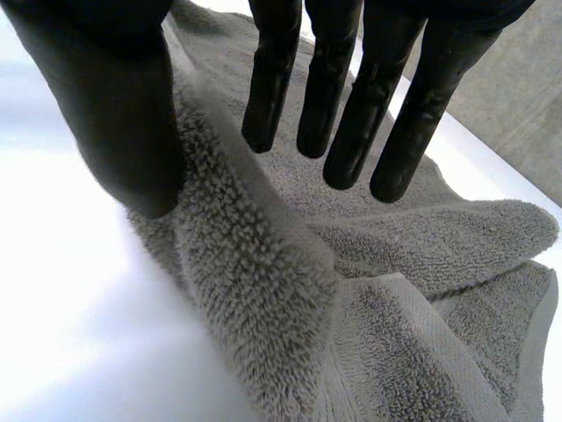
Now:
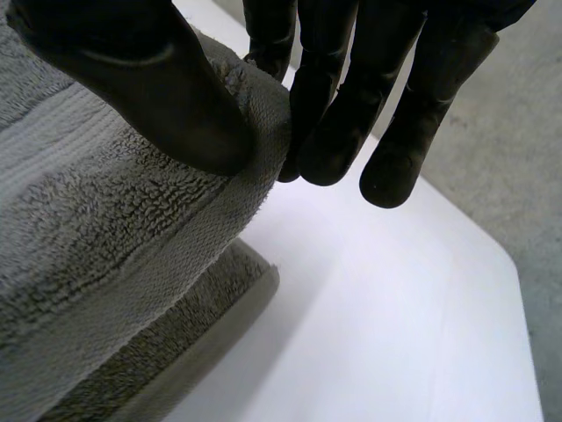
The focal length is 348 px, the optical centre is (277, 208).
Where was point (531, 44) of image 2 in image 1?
out of view
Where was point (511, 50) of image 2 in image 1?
out of view
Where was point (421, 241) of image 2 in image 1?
out of view
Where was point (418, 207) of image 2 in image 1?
out of view
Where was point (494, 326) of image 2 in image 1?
out of view
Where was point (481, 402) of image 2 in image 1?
out of view
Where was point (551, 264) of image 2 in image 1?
out of view
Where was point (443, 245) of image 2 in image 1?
out of view
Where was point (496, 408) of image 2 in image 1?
out of view
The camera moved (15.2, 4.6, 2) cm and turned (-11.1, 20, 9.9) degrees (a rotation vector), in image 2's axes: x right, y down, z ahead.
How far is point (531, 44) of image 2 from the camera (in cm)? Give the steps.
Match in image 1: out of view, so can't triangulate
Depth by eye ≈ 48.7 cm
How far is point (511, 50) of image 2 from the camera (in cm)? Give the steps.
Match in image 1: out of view, so can't triangulate
Depth by eye ≈ 50.0 cm
